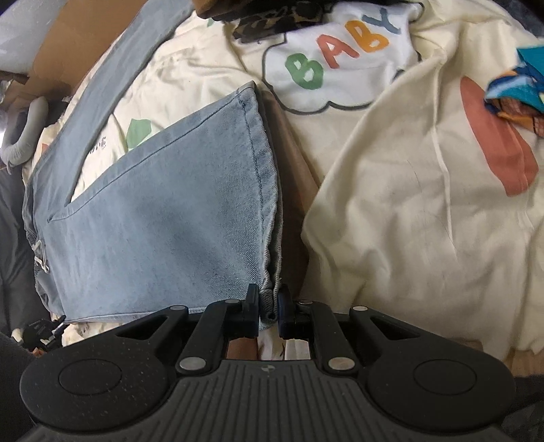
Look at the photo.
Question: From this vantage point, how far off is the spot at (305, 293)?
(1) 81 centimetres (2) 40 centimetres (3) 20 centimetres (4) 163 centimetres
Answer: 3

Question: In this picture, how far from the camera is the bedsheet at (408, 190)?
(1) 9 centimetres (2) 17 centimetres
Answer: 2

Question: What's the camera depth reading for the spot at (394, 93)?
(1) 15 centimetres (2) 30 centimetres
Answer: 1

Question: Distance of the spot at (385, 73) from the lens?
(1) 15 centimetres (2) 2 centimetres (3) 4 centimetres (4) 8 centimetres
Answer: 1

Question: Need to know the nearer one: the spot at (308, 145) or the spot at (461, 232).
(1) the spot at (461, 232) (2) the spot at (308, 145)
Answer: 1

